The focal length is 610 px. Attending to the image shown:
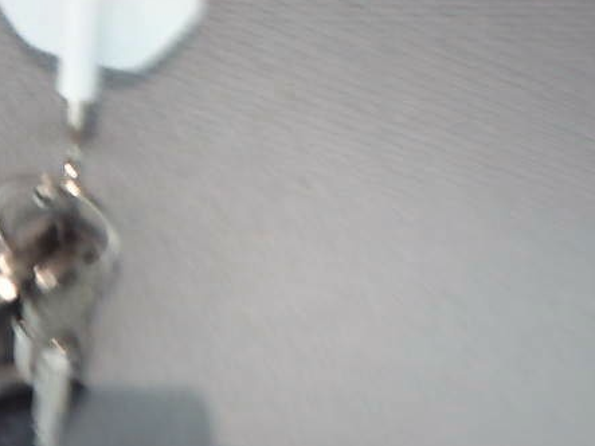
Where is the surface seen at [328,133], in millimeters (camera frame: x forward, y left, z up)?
(119, -6, 17)

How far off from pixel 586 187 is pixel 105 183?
0.101m

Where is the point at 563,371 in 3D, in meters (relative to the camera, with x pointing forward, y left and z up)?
(0.181, -0.079, -0.044)

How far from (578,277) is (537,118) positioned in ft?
0.168

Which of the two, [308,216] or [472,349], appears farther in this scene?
[472,349]

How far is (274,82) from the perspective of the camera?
0.365ft

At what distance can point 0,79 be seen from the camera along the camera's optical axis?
0.110 meters

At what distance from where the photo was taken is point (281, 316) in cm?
15.9

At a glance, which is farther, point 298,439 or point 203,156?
point 298,439

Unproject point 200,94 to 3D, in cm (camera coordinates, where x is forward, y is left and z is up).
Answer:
(11.3, 1.8, 2.3)

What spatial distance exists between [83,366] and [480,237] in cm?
11.5

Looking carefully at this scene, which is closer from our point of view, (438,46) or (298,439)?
(438,46)

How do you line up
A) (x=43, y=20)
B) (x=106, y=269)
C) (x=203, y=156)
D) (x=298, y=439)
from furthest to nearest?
(x=298, y=439)
(x=106, y=269)
(x=203, y=156)
(x=43, y=20)

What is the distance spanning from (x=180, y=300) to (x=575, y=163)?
96 mm

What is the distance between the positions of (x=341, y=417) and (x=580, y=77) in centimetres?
12.9

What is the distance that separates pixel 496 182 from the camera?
129mm

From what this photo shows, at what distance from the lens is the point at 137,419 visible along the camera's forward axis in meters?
0.200

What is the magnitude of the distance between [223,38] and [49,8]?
2.7 cm

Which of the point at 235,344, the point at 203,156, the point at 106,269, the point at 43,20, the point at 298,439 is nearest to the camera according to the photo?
the point at 43,20

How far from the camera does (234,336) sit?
0.542 feet

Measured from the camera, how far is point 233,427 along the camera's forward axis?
0.204m

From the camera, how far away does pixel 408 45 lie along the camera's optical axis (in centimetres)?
10.7

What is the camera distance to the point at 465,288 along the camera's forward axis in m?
0.152
